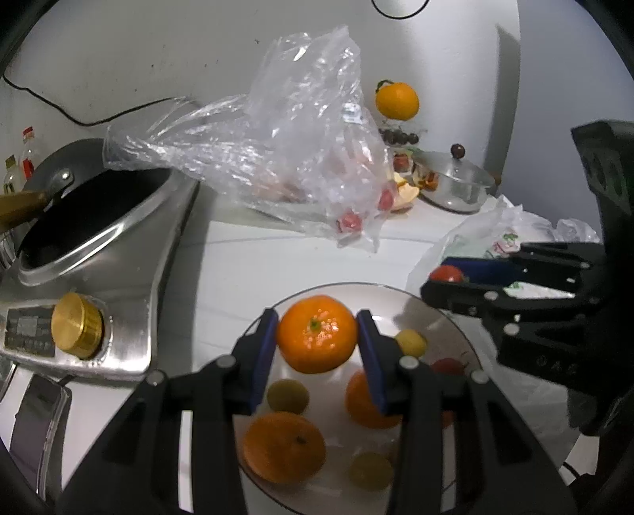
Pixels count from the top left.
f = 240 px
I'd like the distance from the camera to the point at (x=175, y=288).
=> around 22.9 cm
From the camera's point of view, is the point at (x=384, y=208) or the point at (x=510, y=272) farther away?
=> the point at (x=384, y=208)
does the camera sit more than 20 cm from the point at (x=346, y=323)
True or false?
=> false
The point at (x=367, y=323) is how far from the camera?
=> around 10.4 cm
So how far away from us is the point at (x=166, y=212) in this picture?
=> around 19.6 cm
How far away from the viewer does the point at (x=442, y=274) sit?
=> around 13.8 cm
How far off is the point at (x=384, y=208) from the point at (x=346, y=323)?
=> around 25.2 cm
